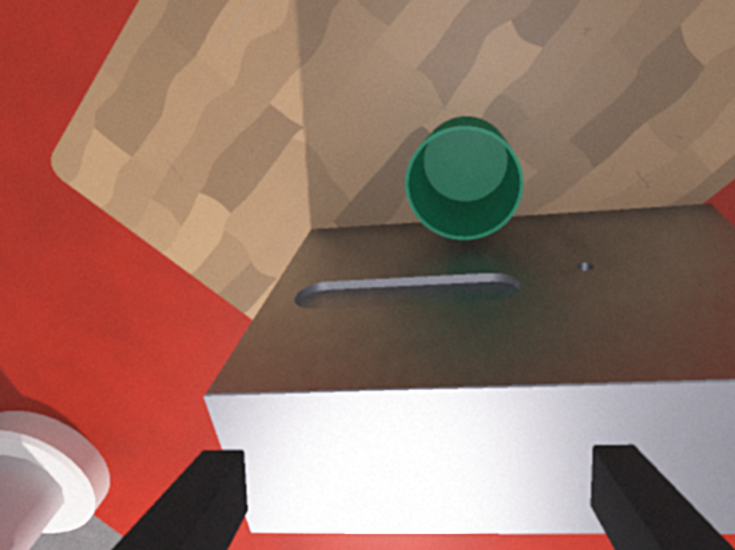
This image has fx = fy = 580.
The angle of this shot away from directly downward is 29°.
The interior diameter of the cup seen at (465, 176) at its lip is 0.044 m.
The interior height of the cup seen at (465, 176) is 0.032 m.
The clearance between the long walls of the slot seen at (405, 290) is 0.021 m.
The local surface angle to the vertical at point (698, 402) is 90°.
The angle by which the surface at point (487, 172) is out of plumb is 90°.
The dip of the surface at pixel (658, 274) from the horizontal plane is 90°.
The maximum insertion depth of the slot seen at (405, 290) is 0.003 m.
